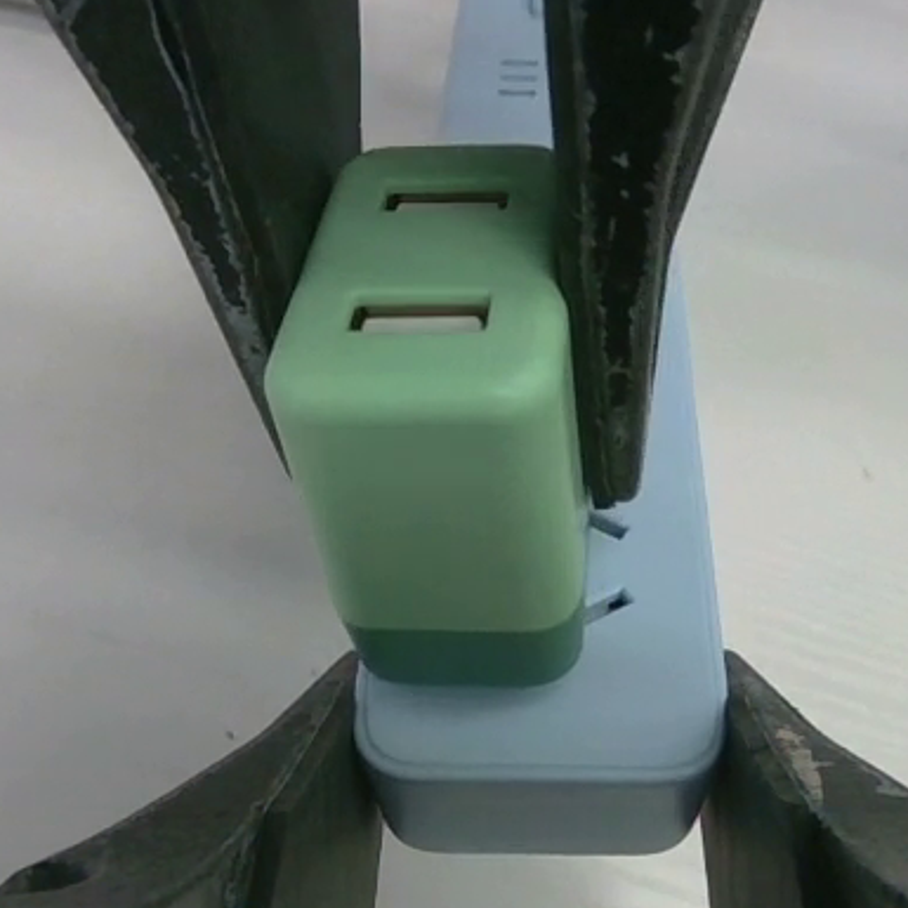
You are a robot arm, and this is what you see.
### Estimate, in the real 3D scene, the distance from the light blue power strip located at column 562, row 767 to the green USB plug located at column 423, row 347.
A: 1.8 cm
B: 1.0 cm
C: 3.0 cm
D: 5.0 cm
D

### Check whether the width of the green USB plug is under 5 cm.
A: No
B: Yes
B

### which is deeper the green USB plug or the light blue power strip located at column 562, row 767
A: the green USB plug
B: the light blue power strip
B

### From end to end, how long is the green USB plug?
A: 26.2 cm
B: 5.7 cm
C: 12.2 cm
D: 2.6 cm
B

